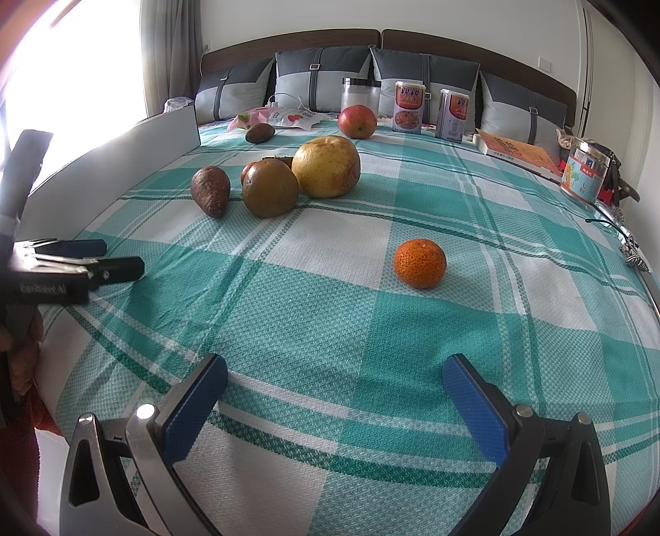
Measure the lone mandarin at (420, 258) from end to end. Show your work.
Real size ≈ 2.9 cm
Edges: (420, 238), (420, 289)
Size in pixels = 289 − 238 = 51 px
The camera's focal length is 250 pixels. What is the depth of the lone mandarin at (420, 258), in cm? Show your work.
Depth = focal length × real size ÷ size in pixels = 250 × 2.9 ÷ 51 = 14.2 cm
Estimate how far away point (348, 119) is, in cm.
36.6
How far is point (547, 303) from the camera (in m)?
0.132
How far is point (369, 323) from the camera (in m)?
0.127
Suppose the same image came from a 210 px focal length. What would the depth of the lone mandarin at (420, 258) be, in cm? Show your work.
Depth = focal length × real size ÷ size in pixels = 210 × 2.9 ÷ 51 = 11.9 cm
